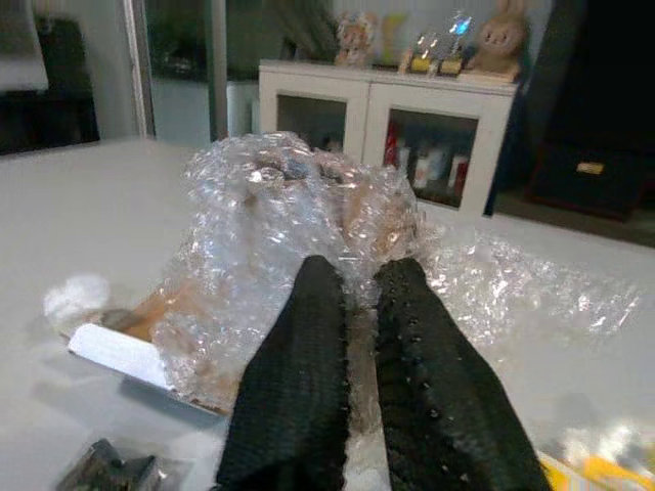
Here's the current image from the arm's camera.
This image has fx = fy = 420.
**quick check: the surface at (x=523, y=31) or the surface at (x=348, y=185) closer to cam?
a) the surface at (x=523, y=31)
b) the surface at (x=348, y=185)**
b

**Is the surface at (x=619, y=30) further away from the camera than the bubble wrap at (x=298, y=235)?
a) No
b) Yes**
b

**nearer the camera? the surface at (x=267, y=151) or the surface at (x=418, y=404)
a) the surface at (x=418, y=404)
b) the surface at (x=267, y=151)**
a

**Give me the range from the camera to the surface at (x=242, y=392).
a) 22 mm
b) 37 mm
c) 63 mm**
c

